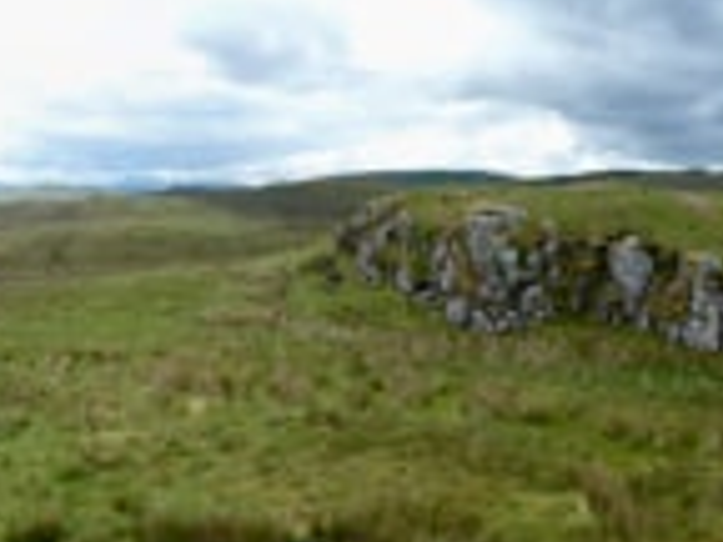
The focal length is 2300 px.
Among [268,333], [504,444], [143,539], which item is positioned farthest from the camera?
[268,333]

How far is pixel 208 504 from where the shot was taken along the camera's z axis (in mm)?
41172

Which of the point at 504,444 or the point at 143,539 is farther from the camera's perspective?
the point at 504,444

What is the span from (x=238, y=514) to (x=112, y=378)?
21.2 meters

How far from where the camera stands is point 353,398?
57334 millimetres

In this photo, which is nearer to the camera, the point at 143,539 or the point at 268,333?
the point at 143,539

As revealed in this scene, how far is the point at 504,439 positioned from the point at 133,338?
21618mm

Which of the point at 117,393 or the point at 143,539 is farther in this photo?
the point at 117,393

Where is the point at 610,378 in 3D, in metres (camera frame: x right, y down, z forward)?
(5.93, 2.73, 60.91)

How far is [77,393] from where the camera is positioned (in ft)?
188

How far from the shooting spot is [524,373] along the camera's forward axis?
61869mm

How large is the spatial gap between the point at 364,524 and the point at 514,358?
89.4 ft

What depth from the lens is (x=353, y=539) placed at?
1444 inches

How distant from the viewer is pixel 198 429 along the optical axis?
51.8 meters

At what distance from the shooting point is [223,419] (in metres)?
53.1

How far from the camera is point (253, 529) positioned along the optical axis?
122 feet

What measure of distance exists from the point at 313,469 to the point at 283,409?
9403mm

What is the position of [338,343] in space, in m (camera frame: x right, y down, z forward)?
(-0.93, 2.12, 68.41)

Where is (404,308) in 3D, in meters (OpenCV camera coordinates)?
(1.08, 1.26, 79.13)

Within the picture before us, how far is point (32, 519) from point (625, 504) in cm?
1002

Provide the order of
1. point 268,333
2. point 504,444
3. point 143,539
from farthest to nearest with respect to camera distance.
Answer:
point 268,333, point 504,444, point 143,539

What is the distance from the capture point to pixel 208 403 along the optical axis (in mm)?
55340

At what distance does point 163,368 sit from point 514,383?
911 centimetres
